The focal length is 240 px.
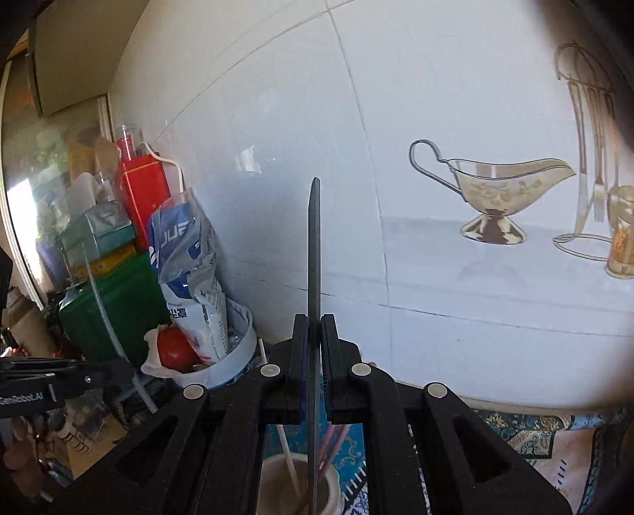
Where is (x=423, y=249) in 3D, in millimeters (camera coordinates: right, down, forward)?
(96, -10, 192)

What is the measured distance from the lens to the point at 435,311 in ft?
0.689

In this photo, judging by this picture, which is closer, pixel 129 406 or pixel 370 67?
pixel 370 67

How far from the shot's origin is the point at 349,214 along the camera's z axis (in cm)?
22.1

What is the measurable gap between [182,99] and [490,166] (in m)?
0.407

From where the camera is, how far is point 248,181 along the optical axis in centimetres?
28.1

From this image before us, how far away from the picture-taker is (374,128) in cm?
16.7

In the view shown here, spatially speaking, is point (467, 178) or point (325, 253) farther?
point (325, 253)

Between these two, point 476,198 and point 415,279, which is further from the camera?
point 415,279

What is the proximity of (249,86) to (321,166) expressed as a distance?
0.127 m

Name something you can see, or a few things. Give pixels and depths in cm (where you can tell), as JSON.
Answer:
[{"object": "black chopstick", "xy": [314, 254], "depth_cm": 14.0}, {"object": "beige utensil cup", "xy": [277, 472]}]

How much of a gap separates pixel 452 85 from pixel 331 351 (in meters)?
0.181

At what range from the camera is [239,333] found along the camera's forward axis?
381 millimetres

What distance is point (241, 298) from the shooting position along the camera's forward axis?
0.434 metres

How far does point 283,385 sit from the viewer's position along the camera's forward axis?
0.244 ft

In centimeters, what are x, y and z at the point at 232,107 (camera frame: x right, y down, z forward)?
(-9.2, -18.3, 23.7)

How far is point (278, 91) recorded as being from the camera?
0.641 feet

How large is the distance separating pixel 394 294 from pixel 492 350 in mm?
125
